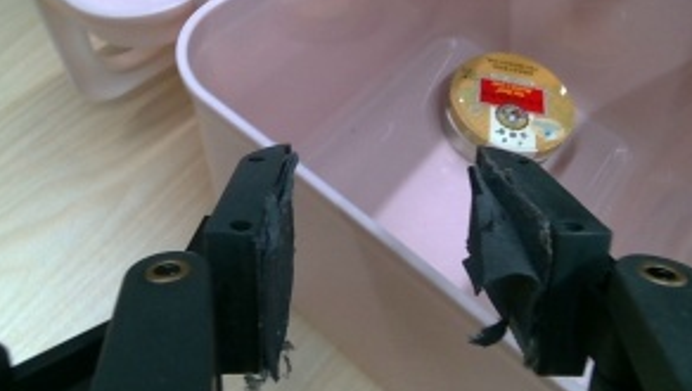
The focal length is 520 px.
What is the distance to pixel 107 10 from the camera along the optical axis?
0.161 metres

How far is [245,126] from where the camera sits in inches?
4.70

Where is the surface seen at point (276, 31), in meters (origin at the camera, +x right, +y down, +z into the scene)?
(-0.026, -0.060, 0.186)

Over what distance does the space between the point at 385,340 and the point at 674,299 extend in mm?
120

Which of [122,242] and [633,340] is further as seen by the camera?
[122,242]

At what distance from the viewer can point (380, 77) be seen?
0.986 feet

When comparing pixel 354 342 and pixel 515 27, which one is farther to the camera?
pixel 515 27

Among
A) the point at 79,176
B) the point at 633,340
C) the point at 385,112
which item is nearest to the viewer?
the point at 633,340

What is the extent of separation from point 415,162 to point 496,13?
0.107 metres

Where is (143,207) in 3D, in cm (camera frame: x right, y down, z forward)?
(-10.0, 0.6, 25.3)

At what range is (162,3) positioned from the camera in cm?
16.0

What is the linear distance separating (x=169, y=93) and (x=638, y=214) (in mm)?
267

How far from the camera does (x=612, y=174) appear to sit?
0.970 feet

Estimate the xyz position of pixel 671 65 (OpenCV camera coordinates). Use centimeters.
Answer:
(16.5, -6.6, 25.7)

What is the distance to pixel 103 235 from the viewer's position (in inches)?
9.61

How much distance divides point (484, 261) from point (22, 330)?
21.5 cm

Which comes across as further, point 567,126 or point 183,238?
point 567,126

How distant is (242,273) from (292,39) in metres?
0.145

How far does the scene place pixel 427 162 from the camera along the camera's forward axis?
284 mm

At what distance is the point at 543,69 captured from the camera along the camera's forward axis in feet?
0.960

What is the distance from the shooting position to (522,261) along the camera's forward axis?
8.2cm

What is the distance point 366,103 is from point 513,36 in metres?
0.100

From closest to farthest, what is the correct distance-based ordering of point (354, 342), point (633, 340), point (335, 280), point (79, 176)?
point (633, 340) < point (335, 280) < point (354, 342) < point (79, 176)
